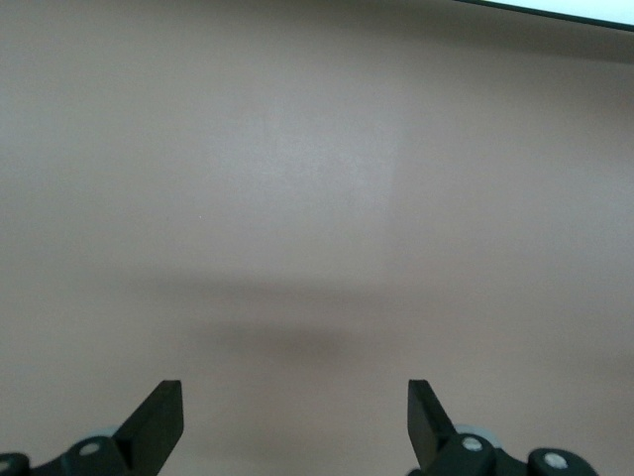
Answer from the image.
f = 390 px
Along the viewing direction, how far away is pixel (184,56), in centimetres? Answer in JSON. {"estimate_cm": 53.9}
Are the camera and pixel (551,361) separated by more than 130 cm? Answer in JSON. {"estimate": false}
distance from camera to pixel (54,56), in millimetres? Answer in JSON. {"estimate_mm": 527}
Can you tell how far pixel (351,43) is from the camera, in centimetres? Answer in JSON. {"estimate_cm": 55.4}
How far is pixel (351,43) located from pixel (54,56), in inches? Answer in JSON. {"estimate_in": 16.3}
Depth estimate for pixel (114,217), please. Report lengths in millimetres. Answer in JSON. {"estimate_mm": 547}
